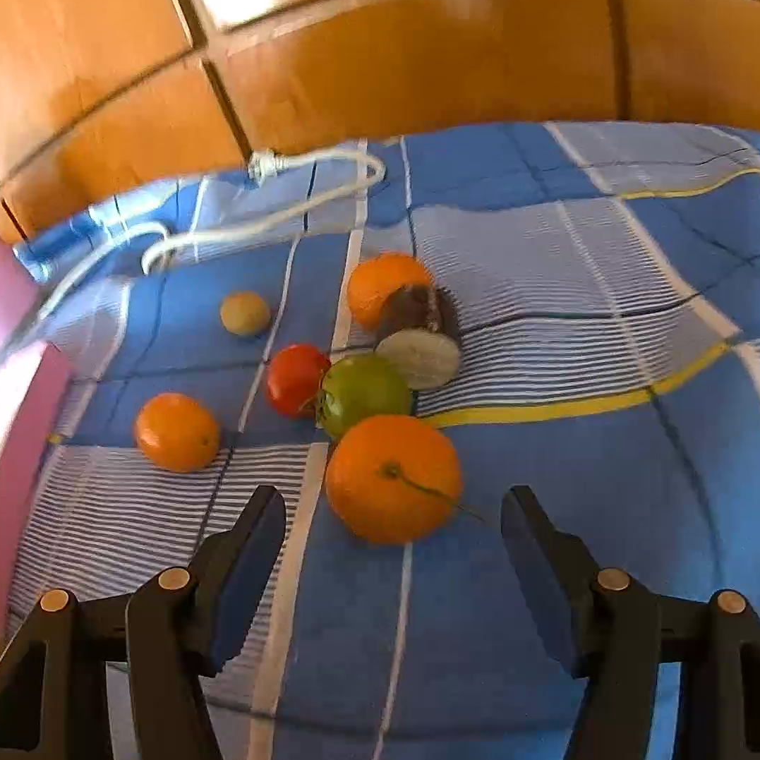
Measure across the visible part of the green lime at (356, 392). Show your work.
Real size ≈ 3.1 cm
Edges: (318, 407), (400, 376)
Size in pixels = √((400 − 318)² + (407 − 376)²) = 88 px
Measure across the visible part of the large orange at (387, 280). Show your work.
Real size ≈ 3.7 cm
Edges: (350, 309), (416, 259)
Size in pixels = √((416 − 350)² + (309 − 259)²) = 83 px
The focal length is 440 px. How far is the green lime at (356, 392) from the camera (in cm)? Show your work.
Depth = focal length × real size ÷ size in pixels = 440 × 3.1 ÷ 88 = 15.5 cm
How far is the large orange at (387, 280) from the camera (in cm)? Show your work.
Depth = focal length × real size ÷ size in pixels = 440 × 3.7 ÷ 83 = 19.6 cm
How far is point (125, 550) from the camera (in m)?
0.15
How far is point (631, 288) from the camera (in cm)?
18.5
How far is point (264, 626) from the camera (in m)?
0.12
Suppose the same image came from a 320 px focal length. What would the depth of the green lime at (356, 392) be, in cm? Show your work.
Depth = focal length × real size ÷ size in pixels = 320 × 3.1 ÷ 88 = 11.3 cm
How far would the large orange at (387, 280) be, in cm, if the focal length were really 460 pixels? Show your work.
Depth = focal length × real size ÷ size in pixels = 460 × 3.7 ÷ 83 = 20.5 cm
